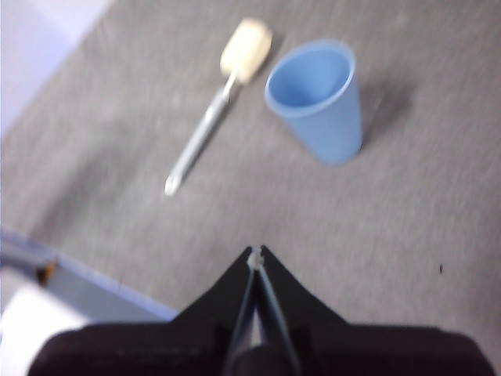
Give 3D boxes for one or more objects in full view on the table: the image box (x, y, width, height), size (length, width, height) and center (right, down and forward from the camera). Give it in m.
blue plastic cup: [265, 41, 97, 123], [0.081, 0.080, 0.108], [0.075, -0.073, 0.357] m

